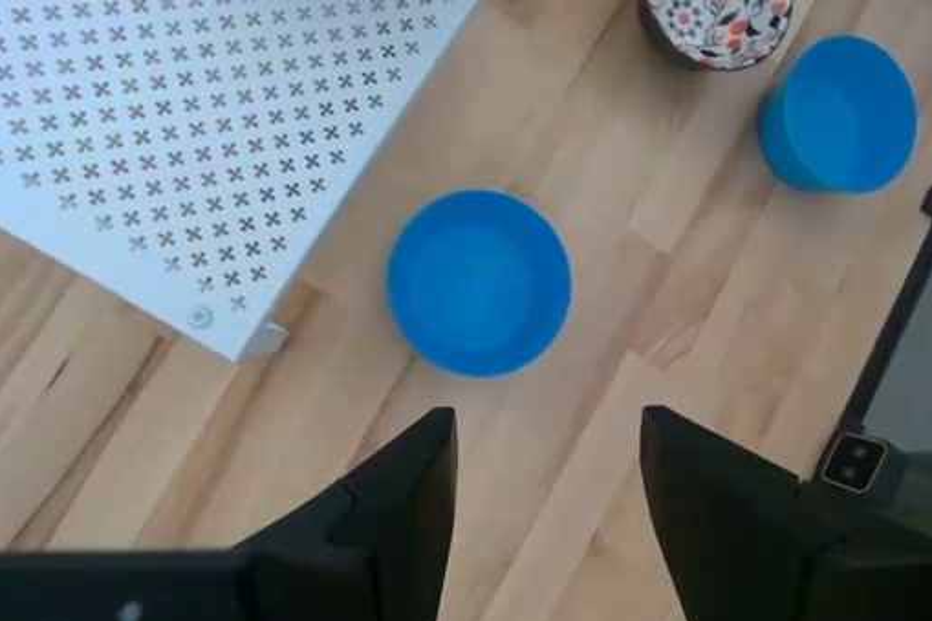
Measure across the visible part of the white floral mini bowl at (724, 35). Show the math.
True size ~ 9.9 cm
Edges: (647, 34), (784, 34)
Size in pixels = 784 - 647 = 137 px
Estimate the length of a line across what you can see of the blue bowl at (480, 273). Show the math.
True size ~ 12.1 cm
Edges: (479, 191), (479, 376)
Size in pixels = 376 - 191 = 185 px
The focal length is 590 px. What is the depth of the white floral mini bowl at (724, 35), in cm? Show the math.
Depth = focal length * true size / size in pixels = 590 * 9.9 / 137 = 42.6 cm
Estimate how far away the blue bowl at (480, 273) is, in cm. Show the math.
Depth = focal length * true size / size in pixels = 590 * 12.1 / 185 = 38.6 cm
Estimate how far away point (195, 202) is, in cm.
26.0
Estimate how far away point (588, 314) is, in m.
0.446
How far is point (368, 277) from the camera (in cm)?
41.0
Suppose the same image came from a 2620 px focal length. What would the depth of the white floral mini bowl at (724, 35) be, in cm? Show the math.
Depth = focal length * true size / size in pixels = 2620 * 9.9 / 137 = 189.3 cm
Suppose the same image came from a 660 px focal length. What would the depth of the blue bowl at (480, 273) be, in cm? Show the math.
Depth = focal length * true size / size in pixels = 660 * 12.1 / 185 = 43.2 cm
